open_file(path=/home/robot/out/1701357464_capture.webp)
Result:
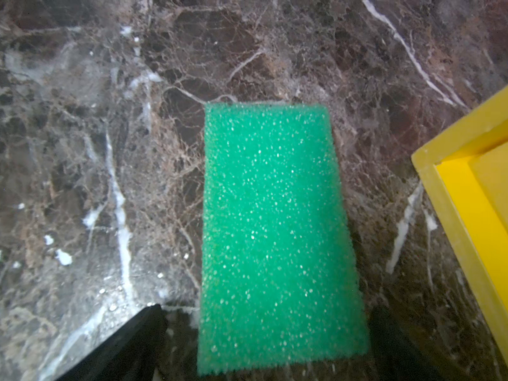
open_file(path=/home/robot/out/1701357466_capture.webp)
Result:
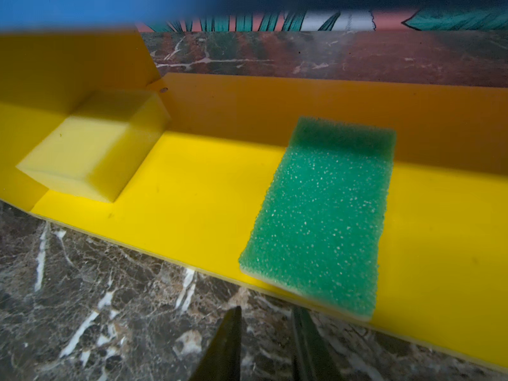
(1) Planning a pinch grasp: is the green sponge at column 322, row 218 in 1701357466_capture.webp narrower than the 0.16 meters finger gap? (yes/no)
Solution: Yes
